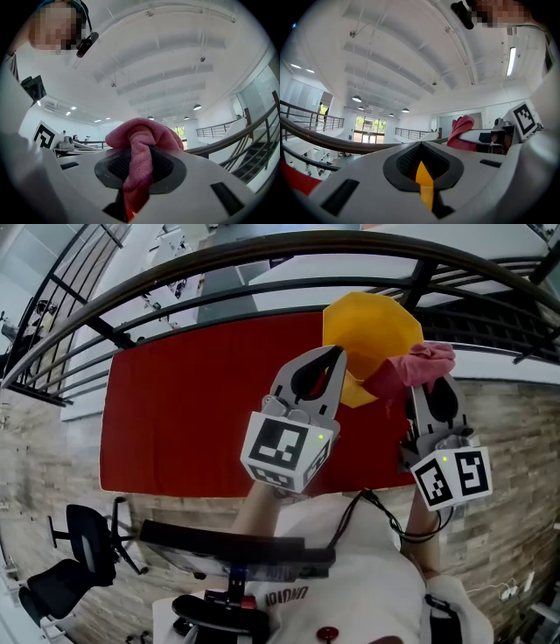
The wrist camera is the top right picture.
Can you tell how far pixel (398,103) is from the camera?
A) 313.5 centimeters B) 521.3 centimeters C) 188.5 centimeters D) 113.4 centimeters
B) 521.3 centimeters
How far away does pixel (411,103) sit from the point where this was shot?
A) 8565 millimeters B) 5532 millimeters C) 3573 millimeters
B) 5532 millimeters
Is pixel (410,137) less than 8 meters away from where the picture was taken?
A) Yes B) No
A) Yes
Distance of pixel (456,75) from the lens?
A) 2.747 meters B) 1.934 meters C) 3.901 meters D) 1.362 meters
A) 2.747 meters
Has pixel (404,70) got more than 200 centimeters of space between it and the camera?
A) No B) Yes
B) Yes
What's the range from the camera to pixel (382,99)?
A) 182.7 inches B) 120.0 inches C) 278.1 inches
A) 182.7 inches
